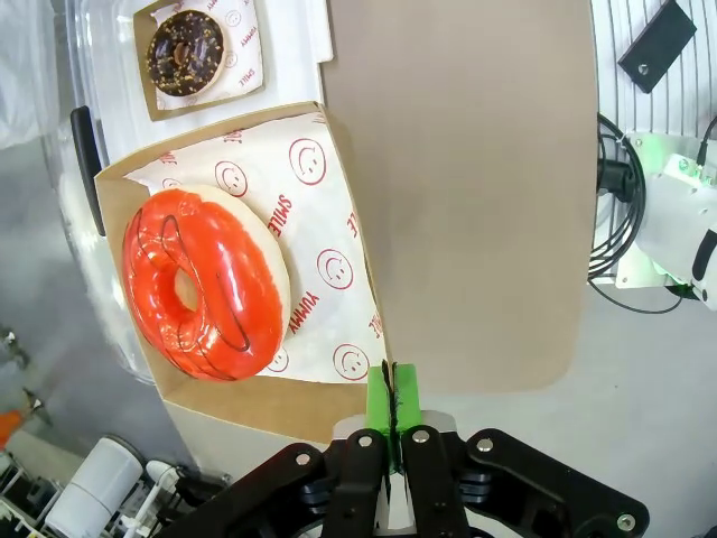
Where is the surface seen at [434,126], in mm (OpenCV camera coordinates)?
(80, -146, 367)

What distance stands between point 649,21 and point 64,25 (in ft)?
2.54

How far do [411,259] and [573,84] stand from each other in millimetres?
250

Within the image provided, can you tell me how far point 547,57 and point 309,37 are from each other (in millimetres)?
229

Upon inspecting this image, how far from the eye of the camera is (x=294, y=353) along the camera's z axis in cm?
20.6

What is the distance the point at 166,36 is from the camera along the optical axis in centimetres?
32.6

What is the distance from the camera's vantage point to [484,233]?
410 millimetres

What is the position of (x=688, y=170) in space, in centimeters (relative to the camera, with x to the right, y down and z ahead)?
(50.2, -15.9, 44.1)

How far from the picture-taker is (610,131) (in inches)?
18.34

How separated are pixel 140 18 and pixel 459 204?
15.27 inches

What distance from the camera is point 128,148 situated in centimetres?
38.7

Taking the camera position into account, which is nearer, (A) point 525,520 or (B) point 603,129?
(A) point 525,520

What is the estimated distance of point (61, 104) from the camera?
1.172 feet

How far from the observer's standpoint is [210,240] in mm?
154

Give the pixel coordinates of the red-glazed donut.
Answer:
[203, 286]

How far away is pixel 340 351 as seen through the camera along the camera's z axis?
194 mm

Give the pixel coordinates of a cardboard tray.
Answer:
(252, 407)

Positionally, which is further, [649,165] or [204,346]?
[649,165]

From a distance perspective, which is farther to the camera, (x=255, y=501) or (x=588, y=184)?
(x=588, y=184)
